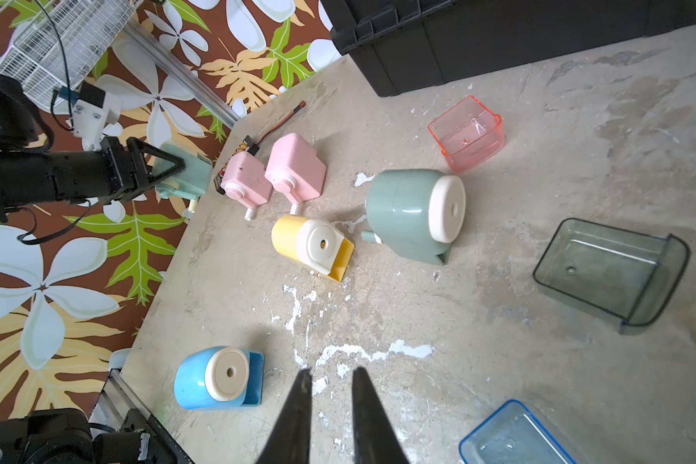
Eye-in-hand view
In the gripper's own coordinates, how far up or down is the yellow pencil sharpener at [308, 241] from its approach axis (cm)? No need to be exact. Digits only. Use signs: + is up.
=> -3
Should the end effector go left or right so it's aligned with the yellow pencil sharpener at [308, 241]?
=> left
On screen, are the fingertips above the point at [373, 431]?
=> yes
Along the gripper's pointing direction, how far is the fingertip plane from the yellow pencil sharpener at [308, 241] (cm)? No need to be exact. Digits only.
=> 16
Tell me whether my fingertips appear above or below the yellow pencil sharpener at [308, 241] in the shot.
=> below
